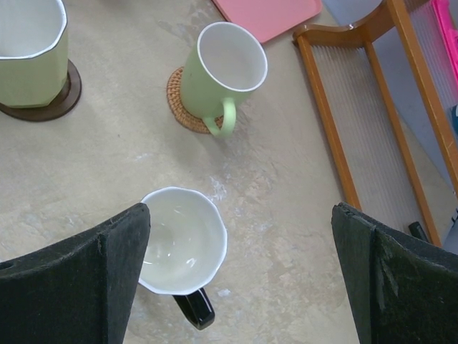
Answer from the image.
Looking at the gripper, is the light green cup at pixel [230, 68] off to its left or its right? left
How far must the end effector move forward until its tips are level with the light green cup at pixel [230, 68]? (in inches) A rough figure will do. 10 inches
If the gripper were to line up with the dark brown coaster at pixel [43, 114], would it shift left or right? left
